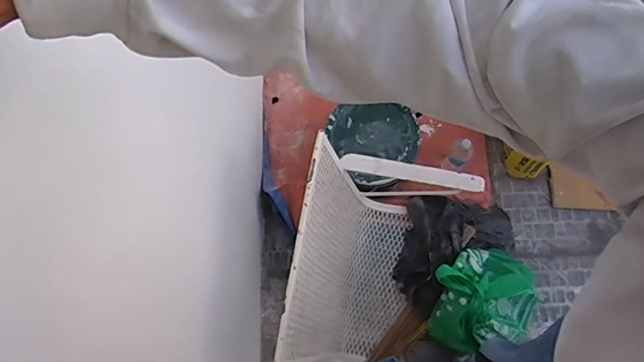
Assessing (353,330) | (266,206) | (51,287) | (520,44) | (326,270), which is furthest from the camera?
(266,206)

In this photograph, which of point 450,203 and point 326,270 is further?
point 450,203

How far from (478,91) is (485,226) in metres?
1.223

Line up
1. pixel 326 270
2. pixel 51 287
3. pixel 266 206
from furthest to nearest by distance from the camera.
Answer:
1. pixel 266 206
2. pixel 326 270
3. pixel 51 287

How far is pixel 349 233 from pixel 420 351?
36.9cm

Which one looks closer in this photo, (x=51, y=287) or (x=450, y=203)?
(x=51, y=287)

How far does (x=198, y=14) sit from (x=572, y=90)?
0.580 ft

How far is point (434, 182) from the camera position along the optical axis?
129.7 cm

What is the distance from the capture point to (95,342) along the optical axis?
40.72 inches

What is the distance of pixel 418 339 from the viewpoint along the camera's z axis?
1.319 metres

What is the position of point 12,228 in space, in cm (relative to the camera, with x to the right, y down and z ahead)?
(-60.3, 9.2, 95.3)

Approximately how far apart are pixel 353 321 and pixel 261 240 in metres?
0.506

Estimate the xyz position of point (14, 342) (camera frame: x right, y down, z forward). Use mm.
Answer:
(-560, 295, 892)

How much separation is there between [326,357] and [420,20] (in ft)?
3.744

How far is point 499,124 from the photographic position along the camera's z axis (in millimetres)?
264

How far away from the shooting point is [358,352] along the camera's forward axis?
1.310m

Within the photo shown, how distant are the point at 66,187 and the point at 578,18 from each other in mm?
1074

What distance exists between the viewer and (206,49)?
0.239 metres

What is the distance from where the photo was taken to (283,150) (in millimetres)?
1771

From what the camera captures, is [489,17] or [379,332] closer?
[489,17]

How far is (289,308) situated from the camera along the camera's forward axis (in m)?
1.006

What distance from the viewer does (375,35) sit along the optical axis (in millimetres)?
247

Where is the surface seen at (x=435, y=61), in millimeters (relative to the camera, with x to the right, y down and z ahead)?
(60, -63, 247)
